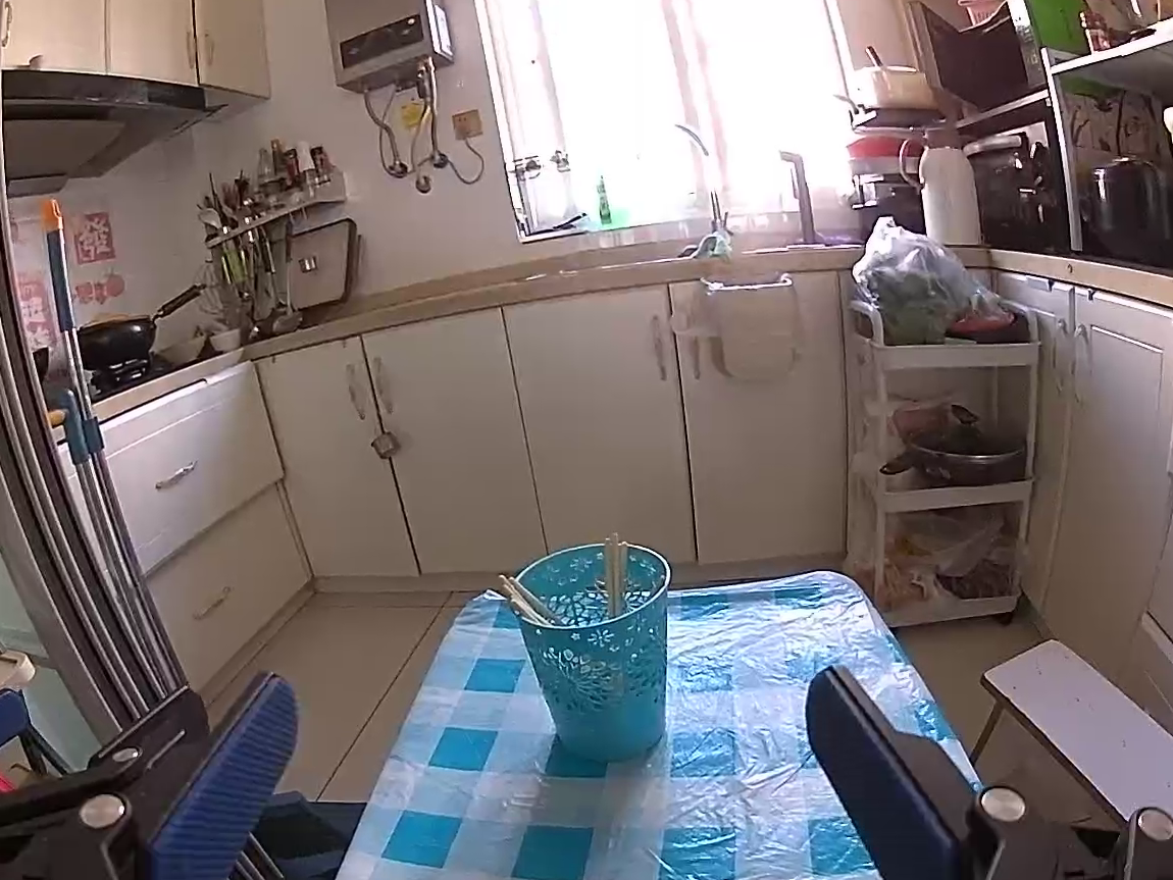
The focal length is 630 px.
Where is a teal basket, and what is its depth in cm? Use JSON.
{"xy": [601, 668], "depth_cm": 46.7}
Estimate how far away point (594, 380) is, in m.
1.374
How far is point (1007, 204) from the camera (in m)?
1.094
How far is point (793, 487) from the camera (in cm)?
136.7
